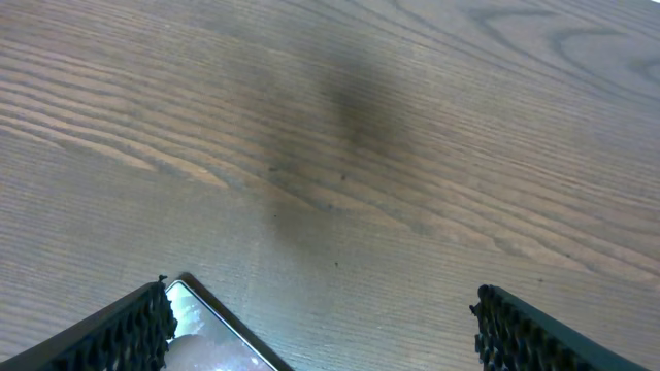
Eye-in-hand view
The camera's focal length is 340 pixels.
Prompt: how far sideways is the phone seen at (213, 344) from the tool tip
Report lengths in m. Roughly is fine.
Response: 0.09 meters to the left.

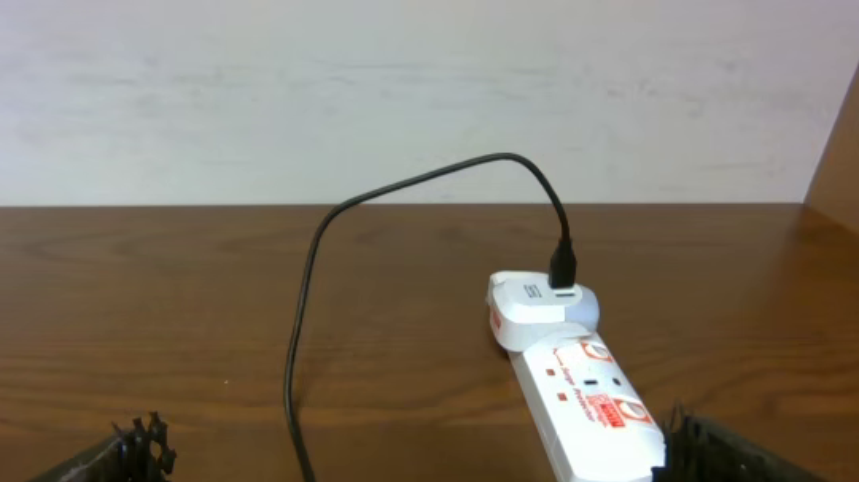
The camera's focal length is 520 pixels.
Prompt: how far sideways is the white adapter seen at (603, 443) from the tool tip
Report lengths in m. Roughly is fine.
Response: 0.11 meters to the right.

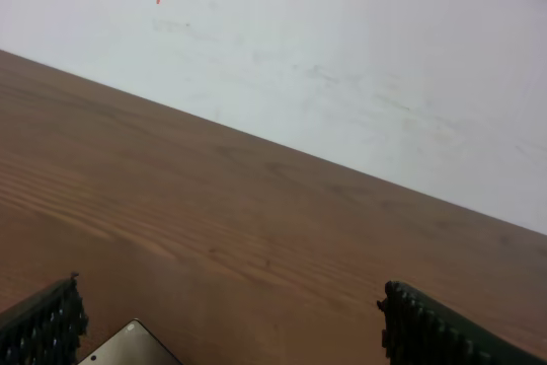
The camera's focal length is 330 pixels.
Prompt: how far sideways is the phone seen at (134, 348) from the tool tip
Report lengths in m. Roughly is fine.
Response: 0.08 meters to the left.

